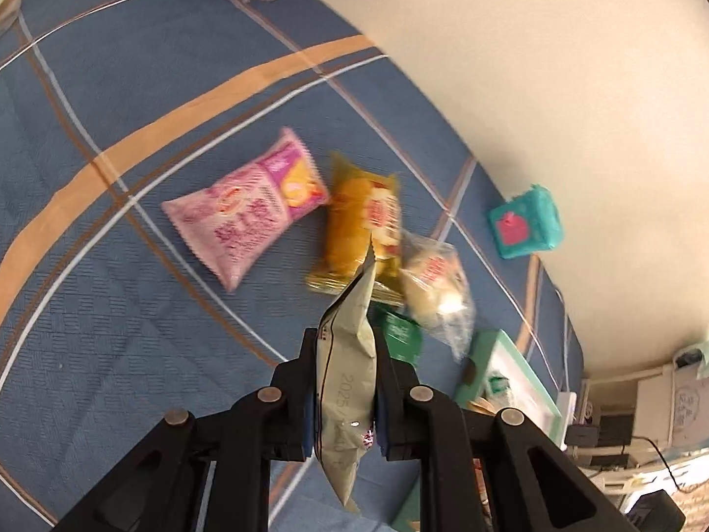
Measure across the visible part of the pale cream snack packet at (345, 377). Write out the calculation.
True span ~ 1.8 cm
Edges: (315, 377), (375, 378)
Span in pixels = sqrt((375 - 315)**2 + (378 - 377)**2) = 60 px
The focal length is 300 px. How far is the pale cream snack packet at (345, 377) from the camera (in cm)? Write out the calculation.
Depth = focal length * true span / span in pixels = 300 * 1.8 / 60 = 9.0 cm
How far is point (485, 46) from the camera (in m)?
0.284
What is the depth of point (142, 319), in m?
0.142
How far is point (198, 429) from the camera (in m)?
0.064
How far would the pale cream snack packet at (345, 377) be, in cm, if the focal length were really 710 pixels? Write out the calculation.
Depth = focal length * true span / span in pixels = 710 * 1.8 / 60 = 21.3 cm
